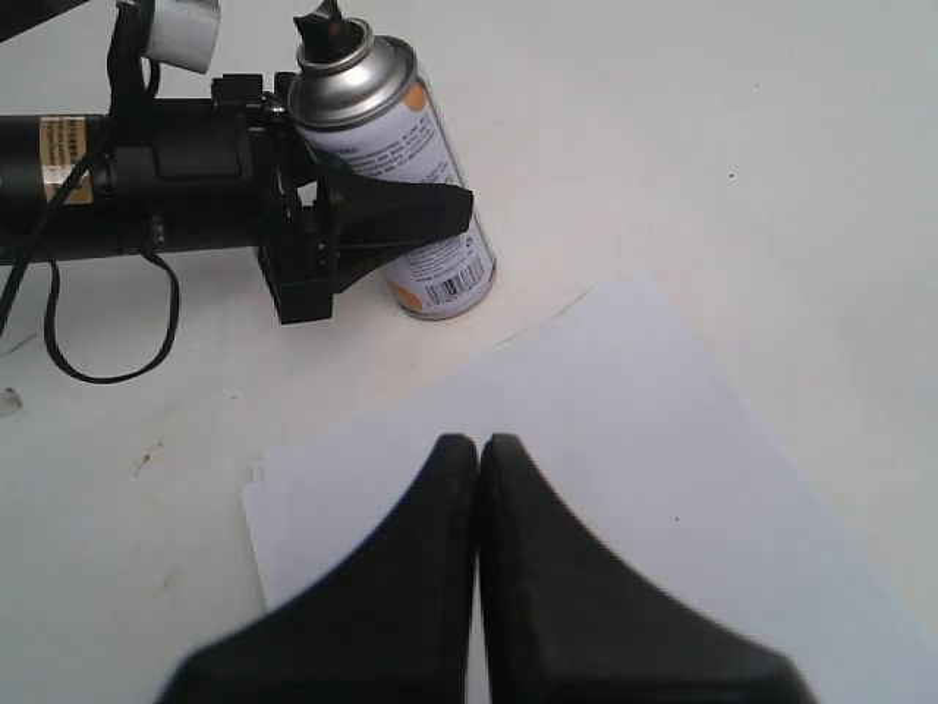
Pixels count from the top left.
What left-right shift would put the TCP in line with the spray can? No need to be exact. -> About 39 millimeters to the left.
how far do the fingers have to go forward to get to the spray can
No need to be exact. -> Close to 180 millimeters.
